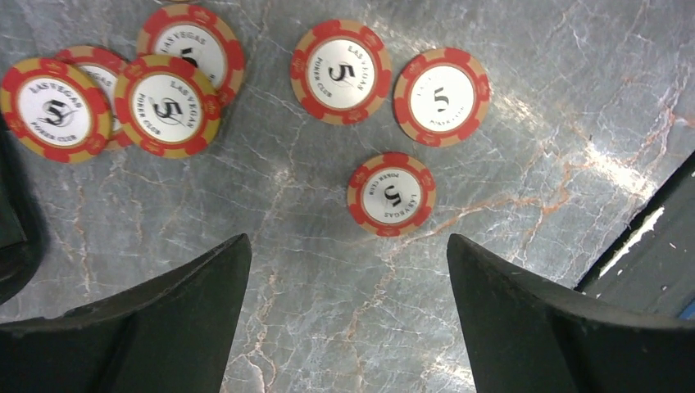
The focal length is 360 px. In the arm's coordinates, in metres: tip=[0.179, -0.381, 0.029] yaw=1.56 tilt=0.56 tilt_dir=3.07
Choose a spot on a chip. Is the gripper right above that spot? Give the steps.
Chip: pixel (341, 60)
Spot straight below the gripper: (347, 225)
Error right in the picture ≈ -0.002 m
Error up in the picture ≈ 0.072 m
Picture right, in the arm's axes = (cos(yaw), sin(yaw)) = (cos(1.56), sin(1.56)) = (0.011, 1.000)
Picture up, in the arm's axes = (-sin(yaw), cos(yaw)) = (-1.000, 0.011)
Move = error right * picture right + error up * picture up = -0.002 * (0.011, 1.000) + 0.072 * (-1.000, 0.011) = (-0.072, -0.001) m
Target = tip + move = (0.179, -0.381) + (-0.072, -0.001) = (0.107, -0.382) m
Distance to move = sqrt((-0.072)^2 + (-0.001)^2) = 0.072 m
Lined up (within 0.02 m)? 0.072 >= 0.02, so no
